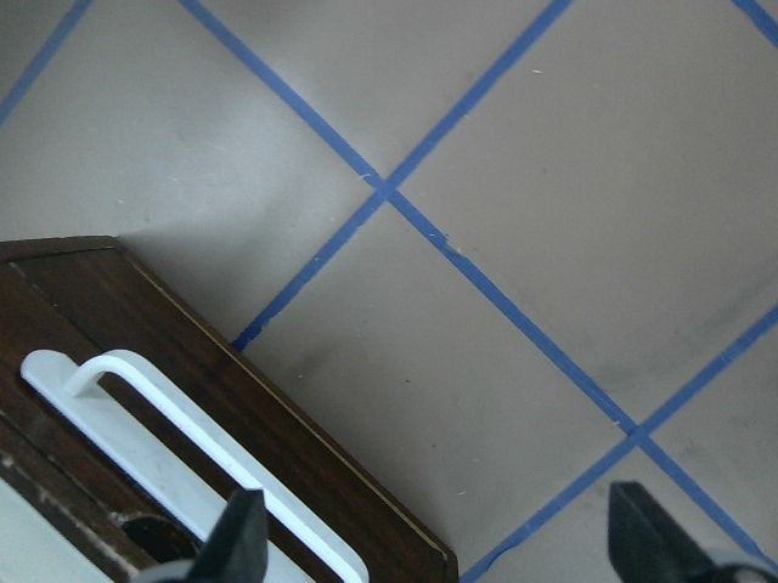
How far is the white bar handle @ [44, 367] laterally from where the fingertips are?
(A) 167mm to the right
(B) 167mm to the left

B

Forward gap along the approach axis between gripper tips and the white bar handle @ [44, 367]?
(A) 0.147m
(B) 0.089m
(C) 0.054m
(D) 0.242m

B

